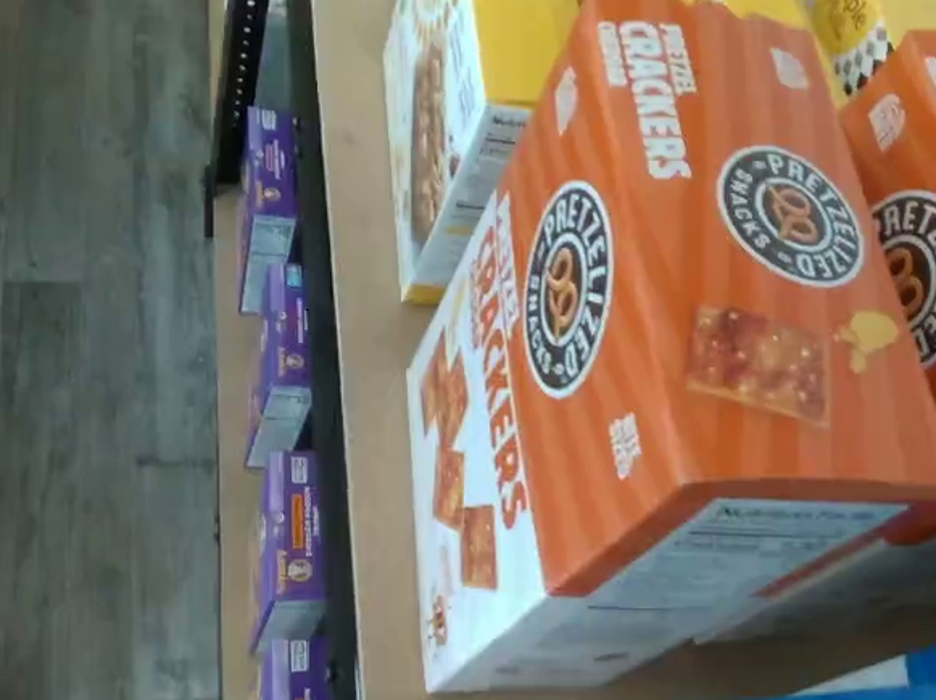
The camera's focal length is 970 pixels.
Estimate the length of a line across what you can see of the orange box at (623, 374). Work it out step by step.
Physical size ≈ 16.5 cm
Edge pixels: (536, 111), (708, 629)
Size in the image = √((708 - 536)² + (629 - 111)²) = 546 px
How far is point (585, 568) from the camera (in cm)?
24.0
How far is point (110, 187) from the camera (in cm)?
126.0
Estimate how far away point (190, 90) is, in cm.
137.3
